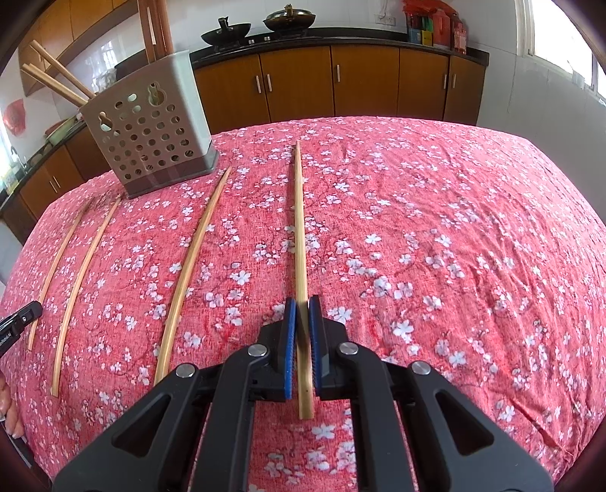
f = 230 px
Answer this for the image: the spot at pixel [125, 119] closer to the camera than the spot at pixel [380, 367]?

No

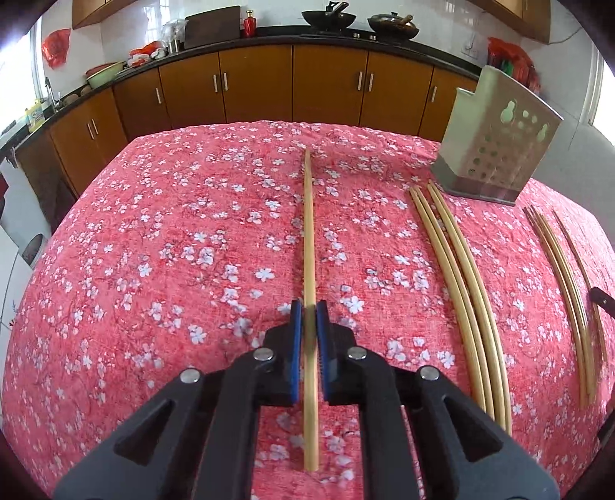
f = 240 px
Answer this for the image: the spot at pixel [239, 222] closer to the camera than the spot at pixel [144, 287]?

No

